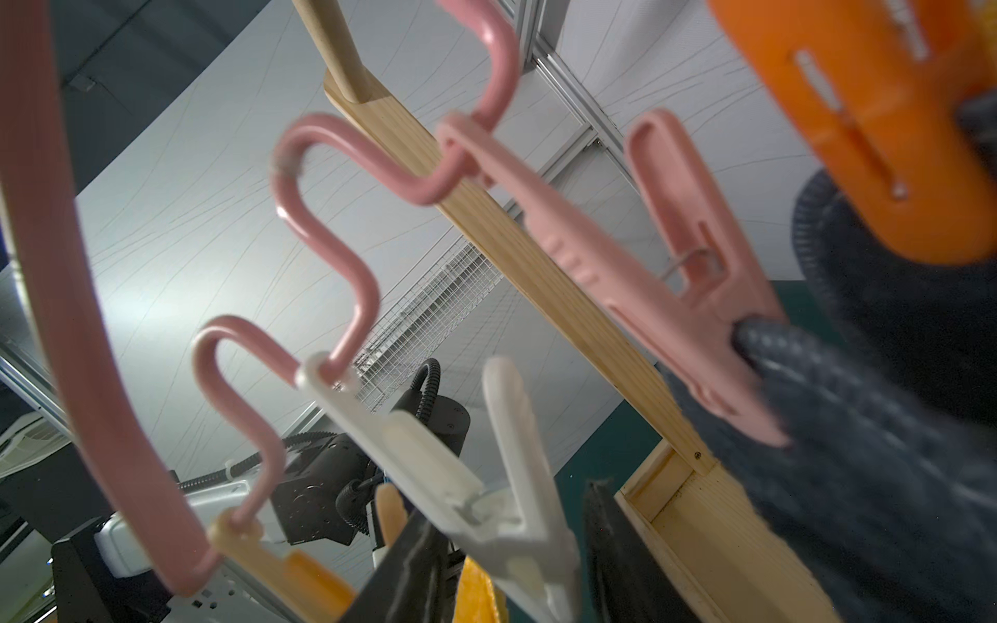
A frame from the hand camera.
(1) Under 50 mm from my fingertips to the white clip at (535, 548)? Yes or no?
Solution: yes
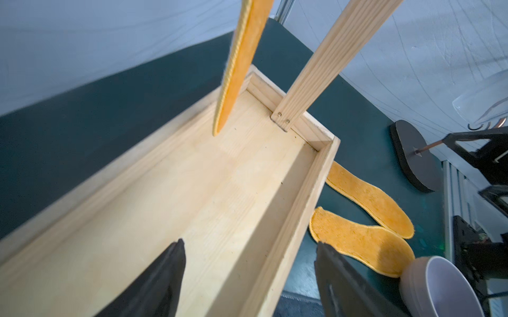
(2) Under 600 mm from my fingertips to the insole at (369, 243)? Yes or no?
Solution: yes
